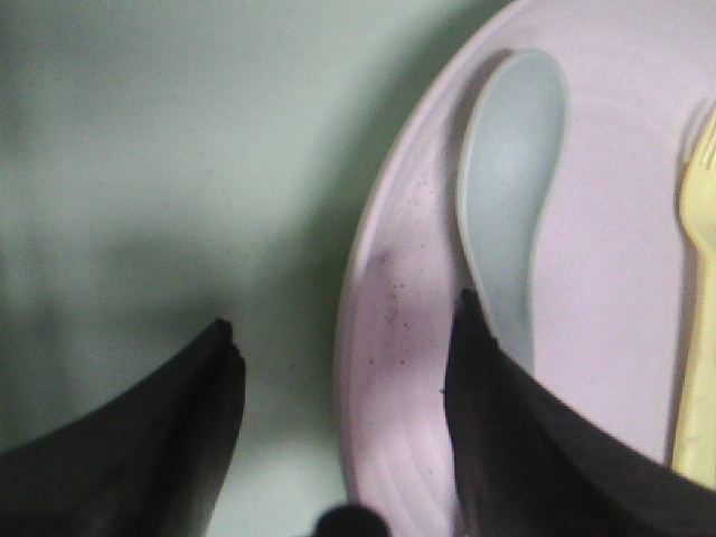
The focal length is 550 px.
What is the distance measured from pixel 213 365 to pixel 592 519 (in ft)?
0.214

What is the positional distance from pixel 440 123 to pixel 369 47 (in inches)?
1.12

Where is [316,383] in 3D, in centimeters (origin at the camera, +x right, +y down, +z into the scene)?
(-1.1, 3.7, 14.6)

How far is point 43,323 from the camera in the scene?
0.113m

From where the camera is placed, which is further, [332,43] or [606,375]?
[606,375]

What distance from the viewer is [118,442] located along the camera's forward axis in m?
0.072

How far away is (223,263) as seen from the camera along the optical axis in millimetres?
133

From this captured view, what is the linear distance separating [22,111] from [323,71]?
2.70 inches

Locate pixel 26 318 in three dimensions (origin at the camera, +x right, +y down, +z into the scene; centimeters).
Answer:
(-6.7, 1.5, 11.1)

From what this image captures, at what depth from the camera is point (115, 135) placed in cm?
12.0

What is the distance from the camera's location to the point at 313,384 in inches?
5.73

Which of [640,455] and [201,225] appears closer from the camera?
[640,455]

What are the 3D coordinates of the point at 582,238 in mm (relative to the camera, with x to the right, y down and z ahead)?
(77, -2, 189)

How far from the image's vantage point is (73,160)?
0.115 metres

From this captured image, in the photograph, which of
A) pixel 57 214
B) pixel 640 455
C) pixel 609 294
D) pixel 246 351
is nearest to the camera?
pixel 640 455

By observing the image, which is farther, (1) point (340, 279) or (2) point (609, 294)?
(2) point (609, 294)

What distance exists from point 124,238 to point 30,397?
0.037m

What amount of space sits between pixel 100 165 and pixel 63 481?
0.243 ft

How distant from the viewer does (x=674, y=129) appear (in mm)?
210

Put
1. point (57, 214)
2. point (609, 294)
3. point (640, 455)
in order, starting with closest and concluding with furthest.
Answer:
1. point (640, 455)
2. point (57, 214)
3. point (609, 294)

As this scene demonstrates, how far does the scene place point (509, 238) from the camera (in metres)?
0.169

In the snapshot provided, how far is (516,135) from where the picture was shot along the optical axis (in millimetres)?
167

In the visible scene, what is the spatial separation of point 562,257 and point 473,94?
6.5 centimetres
